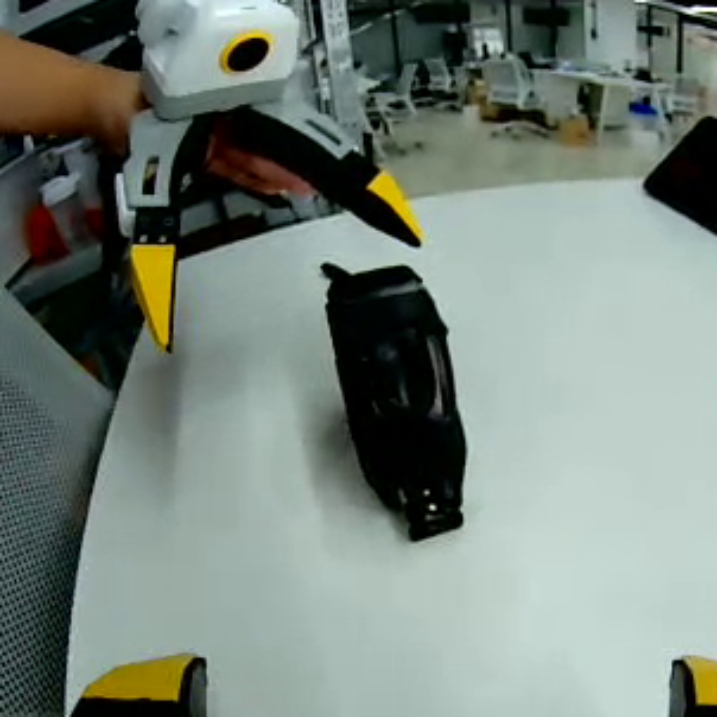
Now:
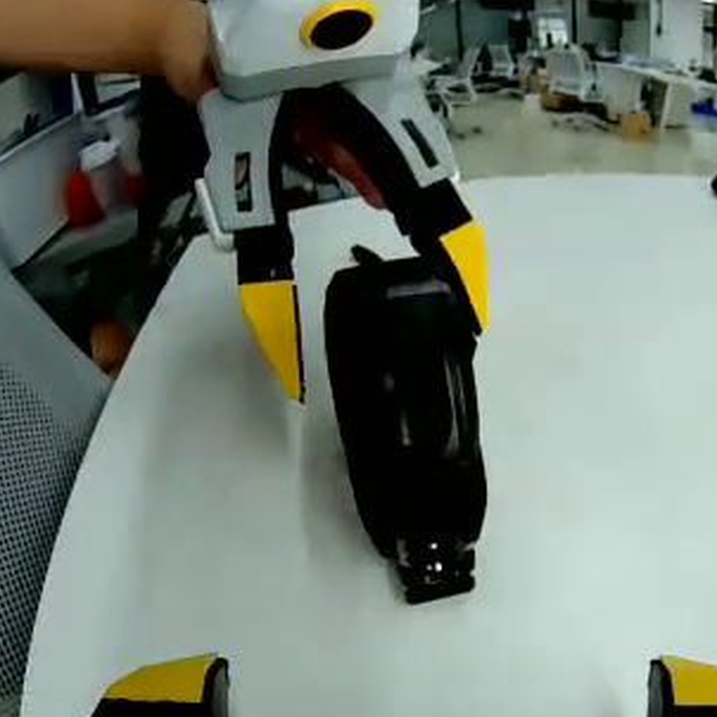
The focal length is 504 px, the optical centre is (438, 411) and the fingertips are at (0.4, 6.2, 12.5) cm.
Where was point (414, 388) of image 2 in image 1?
[408, 361]
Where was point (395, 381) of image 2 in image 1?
[396, 351]
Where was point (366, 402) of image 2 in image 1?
[365, 376]
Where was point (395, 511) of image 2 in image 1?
[397, 465]
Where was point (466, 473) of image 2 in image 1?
[449, 428]
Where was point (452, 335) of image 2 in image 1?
[431, 325]
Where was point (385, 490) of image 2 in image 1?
[384, 446]
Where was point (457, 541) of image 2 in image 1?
[445, 487]
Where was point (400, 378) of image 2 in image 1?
[399, 350]
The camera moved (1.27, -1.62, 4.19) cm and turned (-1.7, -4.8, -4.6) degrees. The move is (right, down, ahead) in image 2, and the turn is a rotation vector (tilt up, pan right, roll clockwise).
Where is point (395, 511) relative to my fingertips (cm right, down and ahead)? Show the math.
Match in image 1: (397, 465)
Lens distortion: small
With the camera's turn undone = (397, 465) rotated by (1.7, 4.8, 4.6) degrees = (436, 448)
Disparity in y = 448 - 511 = -63 px
Pixels from centre = 448 - 411 = 37 px
Depth = (focal length * move down - pixels from centre * move ahead) / disparity = (504 * (-1.62) - 37 * 4.19) / (-63) = (-816.48 - 155.03) / (-63) = -971.51 / (-63) = 15.4 cm
Right of the camera = (x - centre x) * depth / focal length = (395 - 438) * 15.4 / 504 = -1.3 cm
Down from the camera = (y - centre y) * depth / focal length = (511 - 411) * 15.4 / 504 = 3.1 cm
Offset = (right, down, depth) - fingertips = (-1.3, 3.1, 15.4) - (0.4, 6.2, 12.5) = (-1.7, -3.1, 2.9) cm
Between the fingers? no
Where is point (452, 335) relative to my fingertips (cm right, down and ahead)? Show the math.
Match in image 1: (431, 325)
Lens distortion: small
With the camera's turn undone = (431, 325) rotated by (1.7, 4.8, 4.6) degrees = (481, 311)
Disparity in x = 481 - 452 = 29 px
Pixels from centre = 481 - 438 = 43 px
Depth = (focal length * move right - pixels from centre * move ahead) / disparity = (504 * 1.27 - 43 * 4.19) / 29 = (640.08 - 180.17) / 29 = 459.91 / 29 = 15.9 cm
Right of the camera = (x - centre x) * depth / focal length = (452 - 438) * 15.9 / 504 = 0.4 cm
Down from the camera = (y - centre y) * depth / focal length = (335 - 411) * 15.9 / 504 = -2.4 cm
Offset = (right, down, depth) - fingertips = (0.4, -2.4, 15.9) - (0.4, 6.2, 12.5) = (0.0, -8.6, 3.4) cm
Between the fingers? no
